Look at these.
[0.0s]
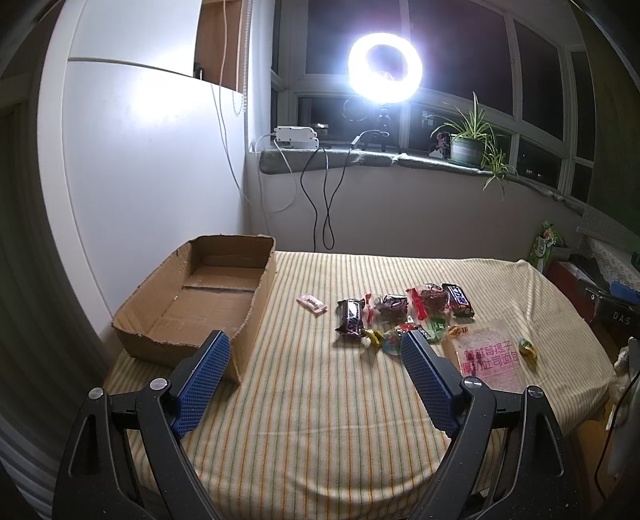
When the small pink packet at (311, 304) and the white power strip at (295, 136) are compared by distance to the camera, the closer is the small pink packet.
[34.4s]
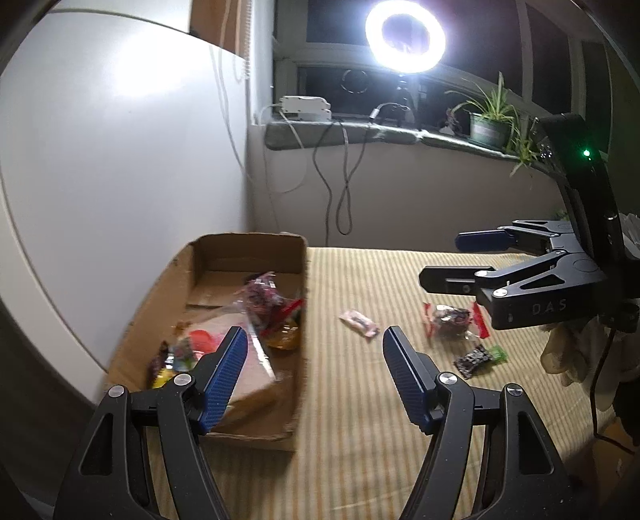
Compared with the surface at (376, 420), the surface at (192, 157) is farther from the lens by 149 millimeters.
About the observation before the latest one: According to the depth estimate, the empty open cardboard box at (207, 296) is 356 millimeters from the camera.
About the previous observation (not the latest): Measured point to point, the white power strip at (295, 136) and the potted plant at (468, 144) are 608 millimeters apart.
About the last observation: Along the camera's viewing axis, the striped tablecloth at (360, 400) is 205 millimeters out.
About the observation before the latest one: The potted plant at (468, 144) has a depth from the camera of 665 millimeters.
